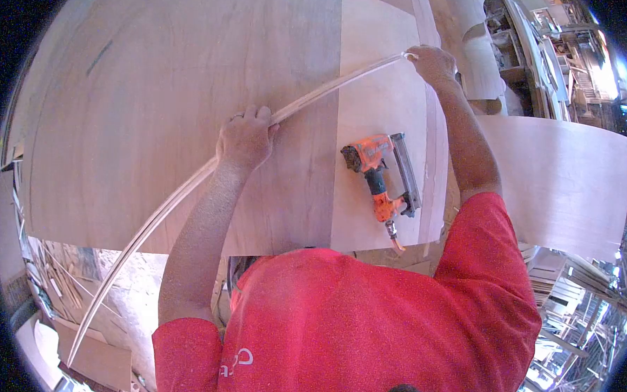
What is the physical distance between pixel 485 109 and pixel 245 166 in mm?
2391

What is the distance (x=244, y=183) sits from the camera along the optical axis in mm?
358

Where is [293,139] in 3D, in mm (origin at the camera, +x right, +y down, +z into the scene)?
(-44, -121, 453)

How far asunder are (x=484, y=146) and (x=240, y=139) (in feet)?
1.414

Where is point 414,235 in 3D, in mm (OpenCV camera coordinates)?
(290, 111, 565)

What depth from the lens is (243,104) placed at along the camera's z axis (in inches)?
15.88

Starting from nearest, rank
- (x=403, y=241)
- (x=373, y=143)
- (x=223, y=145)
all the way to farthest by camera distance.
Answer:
(x=223, y=145), (x=373, y=143), (x=403, y=241)

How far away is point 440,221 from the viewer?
1.936 feet

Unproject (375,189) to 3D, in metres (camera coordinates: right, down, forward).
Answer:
(0.140, -0.016, 0.478)

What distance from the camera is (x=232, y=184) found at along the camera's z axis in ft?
1.080

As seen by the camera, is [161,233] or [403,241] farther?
[403,241]

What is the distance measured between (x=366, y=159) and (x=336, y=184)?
0.308ft

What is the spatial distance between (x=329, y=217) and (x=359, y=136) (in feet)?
0.663

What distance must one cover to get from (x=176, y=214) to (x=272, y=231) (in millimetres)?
222

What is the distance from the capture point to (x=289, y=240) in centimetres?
47.6

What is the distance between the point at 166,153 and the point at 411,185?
1.906 feet

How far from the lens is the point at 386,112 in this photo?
1.642 feet

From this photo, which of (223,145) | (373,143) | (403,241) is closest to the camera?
(223,145)

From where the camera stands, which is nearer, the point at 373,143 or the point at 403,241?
the point at 373,143

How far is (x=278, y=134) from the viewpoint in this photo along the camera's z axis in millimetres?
444

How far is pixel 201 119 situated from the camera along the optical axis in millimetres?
387

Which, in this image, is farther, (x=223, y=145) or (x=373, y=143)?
(x=373, y=143)

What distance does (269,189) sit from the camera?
45.3cm
